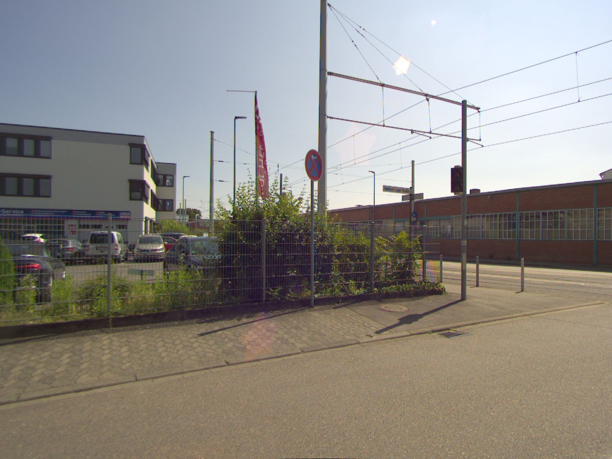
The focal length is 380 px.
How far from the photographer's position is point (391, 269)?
888cm

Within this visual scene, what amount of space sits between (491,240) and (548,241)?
4458 millimetres

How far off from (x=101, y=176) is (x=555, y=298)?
3913cm

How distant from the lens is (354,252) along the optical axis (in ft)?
29.3

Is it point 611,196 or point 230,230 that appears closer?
point 230,230

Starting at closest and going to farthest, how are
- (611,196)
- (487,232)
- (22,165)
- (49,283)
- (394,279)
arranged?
1. (49,283)
2. (394,279)
3. (611,196)
4. (487,232)
5. (22,165)

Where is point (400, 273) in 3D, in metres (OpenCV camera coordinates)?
(2.51, 1.13, 9.85)

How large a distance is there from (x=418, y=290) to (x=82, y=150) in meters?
38.1

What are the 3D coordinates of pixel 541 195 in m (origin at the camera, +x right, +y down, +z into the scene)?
(16.84, -2.34, 26.22)

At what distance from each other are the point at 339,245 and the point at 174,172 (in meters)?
51.3

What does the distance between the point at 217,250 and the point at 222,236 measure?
0.34 meters

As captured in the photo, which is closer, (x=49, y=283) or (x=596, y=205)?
(x=49, y=283)

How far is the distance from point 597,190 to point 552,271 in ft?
46.8

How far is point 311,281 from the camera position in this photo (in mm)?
7807

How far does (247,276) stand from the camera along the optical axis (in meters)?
7.35

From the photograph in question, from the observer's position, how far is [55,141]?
36137mm

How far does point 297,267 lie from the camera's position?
25.4 feet

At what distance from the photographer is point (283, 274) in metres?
7.67

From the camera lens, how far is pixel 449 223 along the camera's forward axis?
111 ft

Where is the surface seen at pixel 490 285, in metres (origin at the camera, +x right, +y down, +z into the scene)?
(4.66, 1.35, 9.28)

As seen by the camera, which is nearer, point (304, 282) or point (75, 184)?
point (304, 282)

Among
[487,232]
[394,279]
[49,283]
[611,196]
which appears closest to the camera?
[49,283]

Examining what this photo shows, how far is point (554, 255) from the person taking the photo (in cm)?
2541
